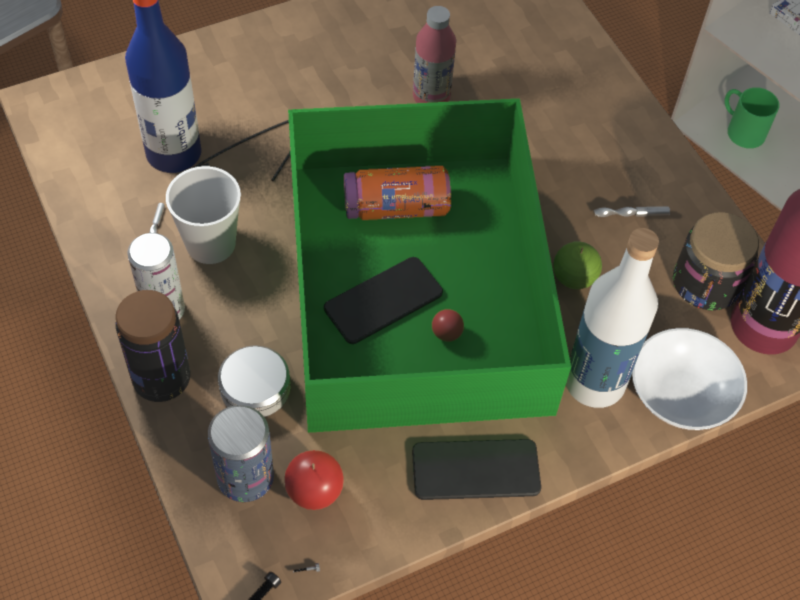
Please tell me the depth of the can located at (241, 453) as seen from the camera. Report lengths in metres. Roughly is fine.
roughly 1.3 meters
Please tell me the depth of the cup located at (203, 206) as seen from the camera. Report lengths in metres. Roughly is fine.
roughly 1.6 meters
Please tell me the depth of the jar located at (153, 345) as seen from the camera. Report lengths in metres. Roughly is fine.
roughly 1.4 meters
Please tell me the depth of the point at (371, 264) as seen from the camera. Report lengths in metres. Roughly is fine.
roughly 1.6 meters
Please tell me the depth of the point at (689, 3) as seen from the camera. Report lengths in metres. Roughly is fine.
roughly 2.9 meters
Please tell me the depth of the point at (725, 441) as seen from the camera. Report lengths in metres. Roughly is fine.
roughly 2.3 meters
how far away is the jar located at (153, 345) from the cup located at (203, 206)
Report lengths in metres. Roughly is fine.
roughly 0.3 meters
Looking at this photo, is the point at (54, 314) farther from the camera than the point at (481, 250)?
yep
